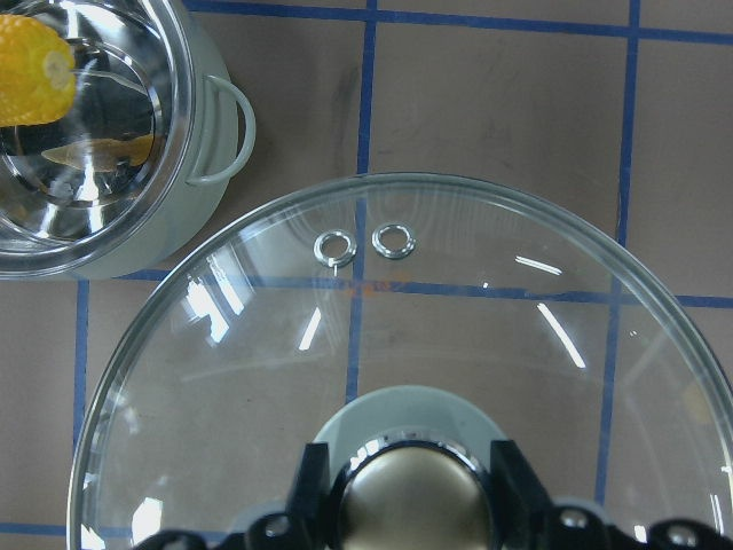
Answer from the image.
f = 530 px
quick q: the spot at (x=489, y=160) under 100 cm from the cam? yes
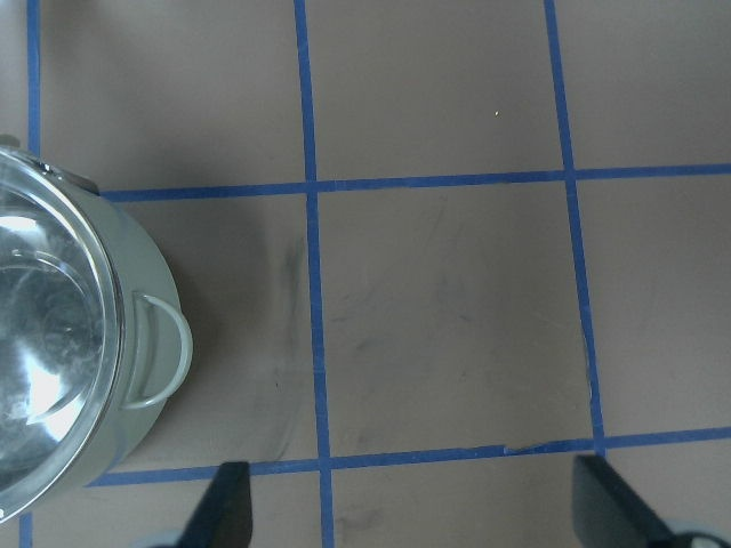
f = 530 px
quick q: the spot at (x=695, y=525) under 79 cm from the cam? yes
